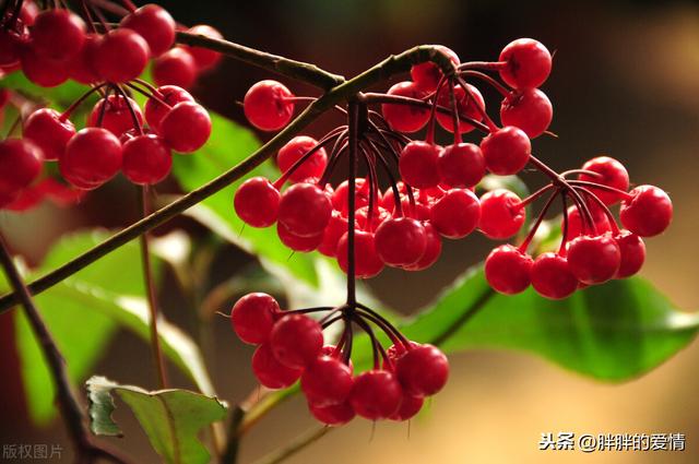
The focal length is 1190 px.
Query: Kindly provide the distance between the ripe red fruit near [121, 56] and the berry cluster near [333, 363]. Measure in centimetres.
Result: about 5.0 cm
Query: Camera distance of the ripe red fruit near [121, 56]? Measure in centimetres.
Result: about 15.5 cm
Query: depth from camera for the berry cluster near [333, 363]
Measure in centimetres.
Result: about 16.3 cm
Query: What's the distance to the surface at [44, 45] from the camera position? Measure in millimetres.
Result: about 157 mm
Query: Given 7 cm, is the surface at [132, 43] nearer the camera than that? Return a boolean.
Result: false
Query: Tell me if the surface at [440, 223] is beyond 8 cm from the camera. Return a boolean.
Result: true
